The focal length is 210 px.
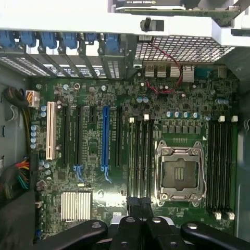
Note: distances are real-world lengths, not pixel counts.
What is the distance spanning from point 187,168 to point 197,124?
0.072 metres

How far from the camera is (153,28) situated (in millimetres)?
172

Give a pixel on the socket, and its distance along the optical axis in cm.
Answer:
(178, 171), 31.9 cm

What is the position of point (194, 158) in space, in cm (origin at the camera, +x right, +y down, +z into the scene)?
(10.8, 5.2, 31.5)

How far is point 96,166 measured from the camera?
0.321m

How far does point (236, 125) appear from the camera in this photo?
0.321 meters

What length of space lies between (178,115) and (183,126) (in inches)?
0.76

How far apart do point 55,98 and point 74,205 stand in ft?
0.552

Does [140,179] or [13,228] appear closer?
[13,228]

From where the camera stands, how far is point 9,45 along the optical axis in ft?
0.677

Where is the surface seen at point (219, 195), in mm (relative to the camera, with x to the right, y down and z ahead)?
(150, 112, 320)

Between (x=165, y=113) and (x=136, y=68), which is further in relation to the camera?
(x=165, y=113)

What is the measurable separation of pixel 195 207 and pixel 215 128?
129 millimetres

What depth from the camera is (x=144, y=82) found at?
0.322 m

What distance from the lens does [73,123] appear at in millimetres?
322

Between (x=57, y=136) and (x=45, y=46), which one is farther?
(x=57, y=136)

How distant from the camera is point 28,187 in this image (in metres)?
0.298

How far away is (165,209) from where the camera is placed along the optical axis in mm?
321
